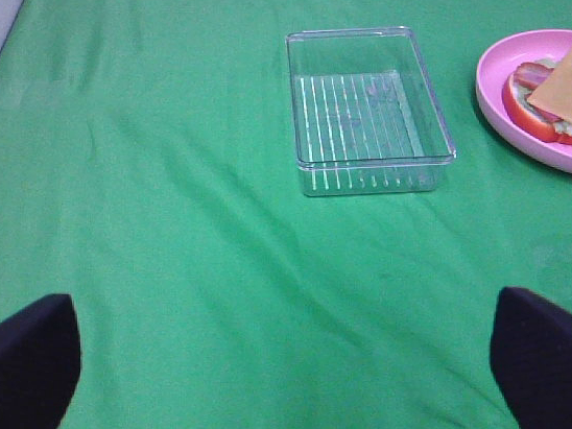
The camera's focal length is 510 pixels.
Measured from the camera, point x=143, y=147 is 19.7 in away.
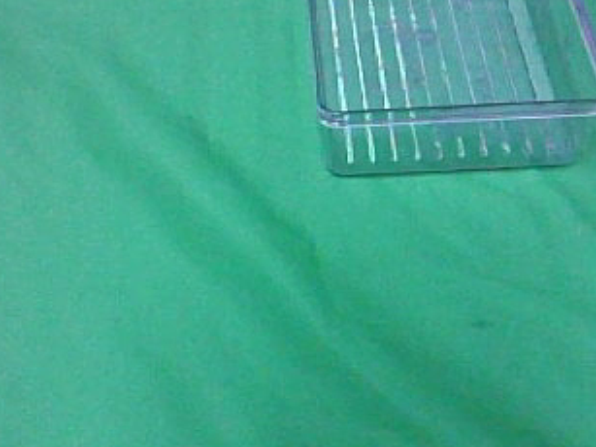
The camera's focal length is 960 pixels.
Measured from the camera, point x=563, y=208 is 17.7 in away.
